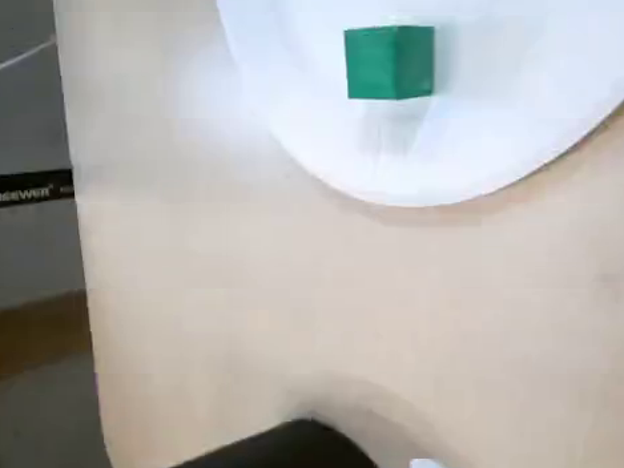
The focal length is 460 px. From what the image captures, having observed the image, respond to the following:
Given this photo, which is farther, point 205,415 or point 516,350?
point 205,415

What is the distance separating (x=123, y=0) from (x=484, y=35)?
20.8 cm

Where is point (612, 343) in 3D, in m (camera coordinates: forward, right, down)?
(0.125, 0.080, 0.030)

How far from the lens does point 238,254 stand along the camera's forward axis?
23.4cm

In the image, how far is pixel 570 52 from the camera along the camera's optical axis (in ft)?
0.401

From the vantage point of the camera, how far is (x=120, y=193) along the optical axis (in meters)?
0.302

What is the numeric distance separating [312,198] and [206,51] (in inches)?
3.64

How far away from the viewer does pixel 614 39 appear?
11.4cm

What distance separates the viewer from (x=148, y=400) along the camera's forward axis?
1.098ft

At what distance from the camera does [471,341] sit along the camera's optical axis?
0.151 metres

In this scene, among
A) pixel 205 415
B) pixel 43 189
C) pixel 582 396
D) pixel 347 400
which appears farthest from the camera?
pixel 43 189

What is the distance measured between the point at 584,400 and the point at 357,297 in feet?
0.268

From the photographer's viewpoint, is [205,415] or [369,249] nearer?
[369,249]

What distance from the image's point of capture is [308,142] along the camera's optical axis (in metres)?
0.187

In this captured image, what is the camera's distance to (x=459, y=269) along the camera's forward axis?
0.494 ft

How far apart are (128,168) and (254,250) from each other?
0.120m

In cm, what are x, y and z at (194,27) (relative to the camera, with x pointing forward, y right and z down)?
(22.8, -5.6, -9.8)

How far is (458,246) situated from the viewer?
150 mm

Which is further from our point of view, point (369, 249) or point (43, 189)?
point (43, 189)

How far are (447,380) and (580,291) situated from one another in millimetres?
54

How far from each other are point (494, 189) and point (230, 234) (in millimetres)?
139

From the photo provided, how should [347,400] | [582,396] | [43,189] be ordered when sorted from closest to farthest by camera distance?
[582,396] < [347,400] < [43,189]

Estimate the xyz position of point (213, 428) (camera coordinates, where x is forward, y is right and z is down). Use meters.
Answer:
(0.275, -0.061, 0.121)
